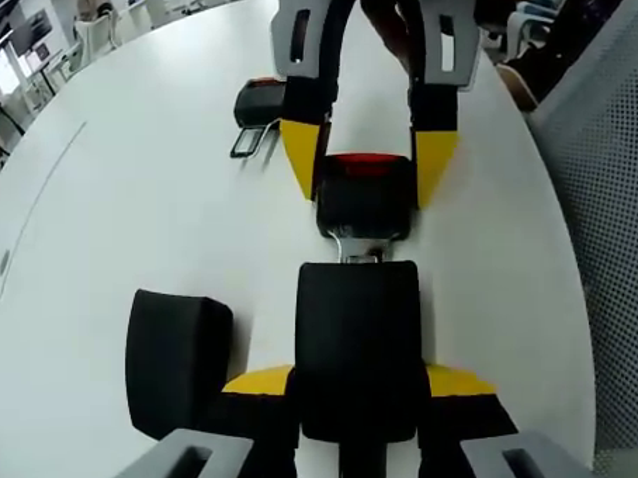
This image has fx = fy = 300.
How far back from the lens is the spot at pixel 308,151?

0.157 meters

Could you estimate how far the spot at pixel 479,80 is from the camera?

0.224 meters

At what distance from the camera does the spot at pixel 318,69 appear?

0.133 meters

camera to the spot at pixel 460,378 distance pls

0.086 meters

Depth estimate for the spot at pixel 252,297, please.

0.156 meters

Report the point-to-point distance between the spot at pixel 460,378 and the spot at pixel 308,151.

0.131 meters

